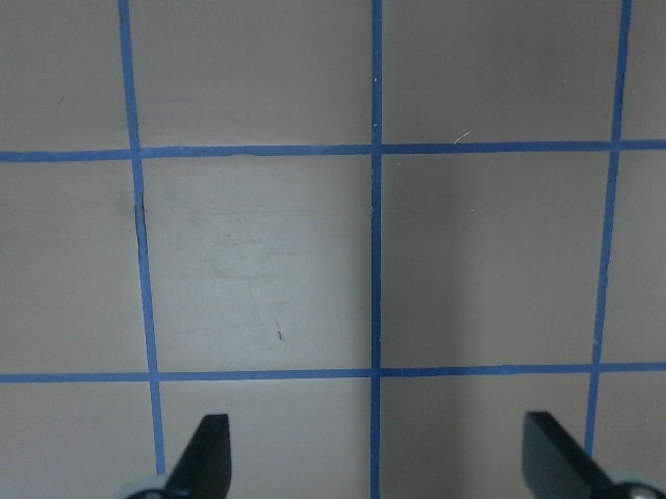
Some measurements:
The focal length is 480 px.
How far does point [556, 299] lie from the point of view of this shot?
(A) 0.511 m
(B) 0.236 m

(A)

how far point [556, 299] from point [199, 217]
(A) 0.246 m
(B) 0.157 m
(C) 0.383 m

(C)

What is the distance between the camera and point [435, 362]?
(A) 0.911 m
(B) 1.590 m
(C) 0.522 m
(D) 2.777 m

(C)

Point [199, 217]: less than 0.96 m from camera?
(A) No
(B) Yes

(B)

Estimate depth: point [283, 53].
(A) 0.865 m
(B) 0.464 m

(B)

